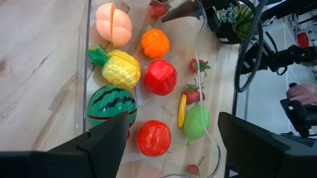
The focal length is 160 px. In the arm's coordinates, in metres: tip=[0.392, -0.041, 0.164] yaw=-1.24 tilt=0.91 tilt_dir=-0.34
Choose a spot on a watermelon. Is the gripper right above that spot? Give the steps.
Watermelon: pixel (112, 105)
Spot straight below the gripper: (98, 130)
Gap right in the picture ~ -0.007 m, after correcting for the viewing angle (in raw pixels, the point is right of the landing spot)
Gap up in the picture ~ 0.026 m
Picture right, in the arm's axes = (cos(yaw), sin(yaw)) = (cos(-1.24), sin(-1.24)) = (0.325, -0.946)
Picture up, in the arm's axes = (-sin(yaw), cos(yaw)) = (0.946, 0.325)
Move = gap right * picture right + gap up * picture up = -0.007 * (0.325, -0.946) + 0.026 * (0.946, 0.325) = (0.022, 0.015) m
Goal = tip + move = (0.392, -0.041) + (0.022, 0.015) = (0.414, -0.026) m
Length of the move = sqrt(0.022**2 + 0.015**2) = 0.027 m
Lined up (within 0.02 m)? 0.027 >= 0.02, so no
